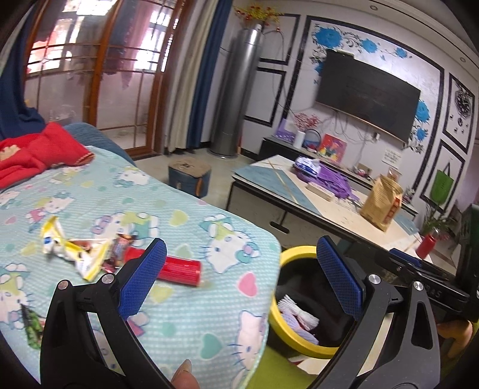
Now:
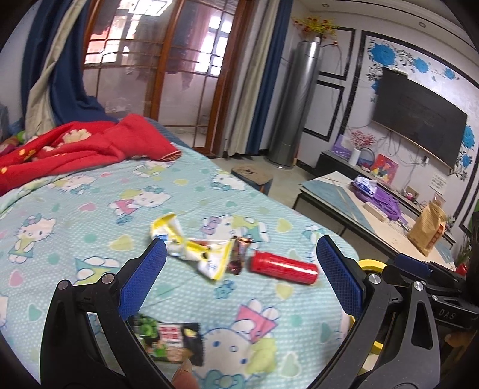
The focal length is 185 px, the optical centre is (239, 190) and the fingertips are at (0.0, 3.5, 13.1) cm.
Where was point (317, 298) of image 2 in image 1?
[200, 303]
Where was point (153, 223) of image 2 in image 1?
[43, 227]
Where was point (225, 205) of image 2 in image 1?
[121, 203]
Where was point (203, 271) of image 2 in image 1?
[79, 271]
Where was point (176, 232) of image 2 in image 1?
[59, 234]
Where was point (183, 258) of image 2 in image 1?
[66, 258]
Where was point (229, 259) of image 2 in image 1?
[104, 258]
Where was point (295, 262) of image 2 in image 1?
[173, 259]
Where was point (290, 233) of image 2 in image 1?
[185, 225]
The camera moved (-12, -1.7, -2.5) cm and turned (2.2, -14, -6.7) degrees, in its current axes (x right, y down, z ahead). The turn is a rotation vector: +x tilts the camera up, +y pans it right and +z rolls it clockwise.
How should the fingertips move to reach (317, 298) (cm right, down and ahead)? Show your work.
Match in image 1: (200, 303)
Lens distortion: too large to triangulate
Estimated depth: about 20.5 cm
Right of the camera: about 10.7 cm
Down from the camera: about 14.7 cm
From the fingertips = (right, down, depth) - fingertips = (10.7, 14.7, 20.5) - (0.0, 3.5, 13.1) = (10.7, 11.2, 7.4) cm
Between the fingers? no
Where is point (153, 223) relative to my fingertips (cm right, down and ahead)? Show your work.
Match in image 1: (43, 227)
Lens distortion: too large to triangulate
Estimated depth: about 22.5 cm
Right of the camera: about -11.5 cm
Down from the camera: about 4.4 cm
From the fingertips = (right, down, depth) - fingertips = (-11.5, 4.4, 22.5) - (0.0, 3.5, 13.1) = (-11.5, 0.9, 9.4) cm
Between the fingers? no
